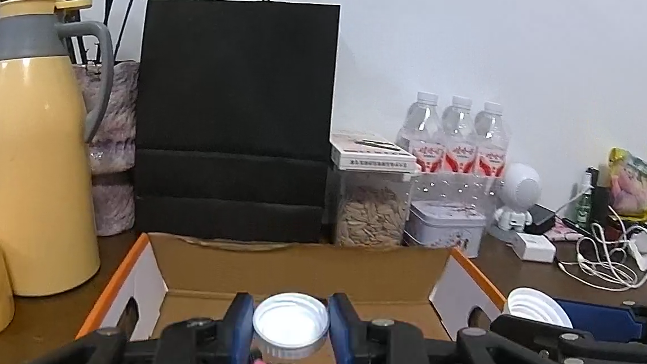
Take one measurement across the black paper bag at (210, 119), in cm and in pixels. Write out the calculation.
Actual size: about 25.3 cm
Opposite edges: (135, 116), (330, 125)
Size in the image = sqrt((330 - 135)^2 + (125 - 116)^2) = 195 px
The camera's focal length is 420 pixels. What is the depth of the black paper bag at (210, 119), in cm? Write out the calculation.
Depth = focal length * actual size / size in the image = 420 * 25.3 / 195 = 54.5 cm
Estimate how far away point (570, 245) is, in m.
0.655
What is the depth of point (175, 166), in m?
0.535
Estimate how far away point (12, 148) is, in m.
0.342
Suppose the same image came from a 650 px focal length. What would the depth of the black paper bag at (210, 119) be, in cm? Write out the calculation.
Depth = focal length * actual size / size in the image = 650 * 25.3 / 195 = 84.3 cm
